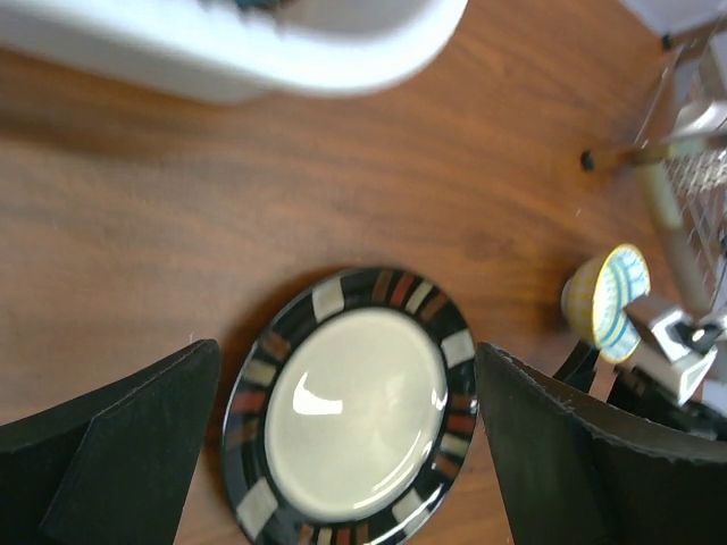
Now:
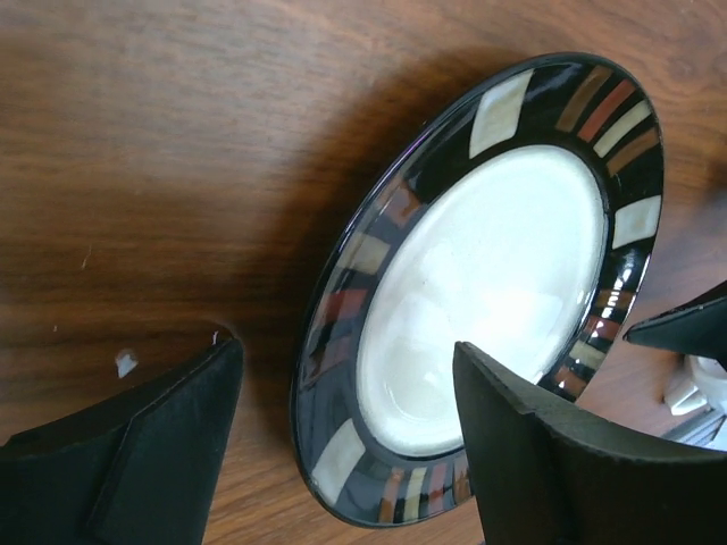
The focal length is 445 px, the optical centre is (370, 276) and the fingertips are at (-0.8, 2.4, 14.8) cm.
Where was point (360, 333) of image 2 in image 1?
[264, 420]
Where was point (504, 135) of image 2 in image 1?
[338, 307]
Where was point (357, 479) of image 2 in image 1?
[273, 526]
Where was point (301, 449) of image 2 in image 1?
[228, 489]
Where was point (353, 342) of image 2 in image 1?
[260, 425]
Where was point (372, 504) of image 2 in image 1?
out of view
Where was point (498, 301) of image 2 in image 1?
[366, 405]
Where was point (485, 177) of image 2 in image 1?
[335, 328]
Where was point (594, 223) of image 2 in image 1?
[429, 350]
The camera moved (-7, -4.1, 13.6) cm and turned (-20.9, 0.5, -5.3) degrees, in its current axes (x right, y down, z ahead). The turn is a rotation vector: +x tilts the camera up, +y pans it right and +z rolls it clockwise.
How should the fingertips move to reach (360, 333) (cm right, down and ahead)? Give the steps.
Match in image 1: (264, 420)
Lens distortion: small
Corrected for the turn = (264, 420) rotated by (20.9, -0.5, 5.3) degrees = (260, 243)
Disparity in x = 260 - 360 = -100 px
Pixels from centre = 260 - 370 = -110 px
Depth = (focal length · move right - pixels from centre · move ahead) / disparity = (445 · (-7) - (-110) · 13.6) / (-100) = (-3115 - (-1496)) / (-100) = -1619 / (-100) = 16.2 cm
Right of the camera = (x - centre x) · depth / focal length = (360 - 370) · 16.2 / 445 = -0.4 cm
Down from the camera = (y - centre y) · depth / focal length = (333 - 276) · 16.2 / 445 = 2.1 cm
From the fingertips = (right, down, depth) - fingertips = (-0.4, 2.1, 16.2) - (-0.8, 2.4, 14.8) = (0.4, -0.3, 1.4) cm
Would closing now pinch that exact spot? maybe
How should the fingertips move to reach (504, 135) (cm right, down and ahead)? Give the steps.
Match in image 1: (338, 307)
Lens distortion: small
Corrected for the turn = (338, 307) rotated by (20.9, -0.5, 5.3) degrees = (338, 137)
Disparity in x = 338 - 504 = -166 px
Pixels from centre = 338 - 370 = -32 px
Depth = (focal length · move right - pixels from centre · move ahead) / disparity = (445 · (-7) - (-32) · 13.6) / (-166) = (-3115 - (-435.2)) / (-166) = -2679.8 / (-166) = 16.1 cm
Right of the camera = (x - centre x) · depth / focal length = (504 - 370) · 16.1 / 445 = 4.8 cm
Down from the camera = (y - centre y) · depth / focal length = (135 - 276) · 16.1 / 445 = -5.1 cm
From the fingertips = (right, down, depth) - fingertips = (4.8, -5.1, 16.1) - (-0.8, 2.4, 14.8) = (5.6, -7.5, 1.3) cm
Would closing now pinch that exact spot? no
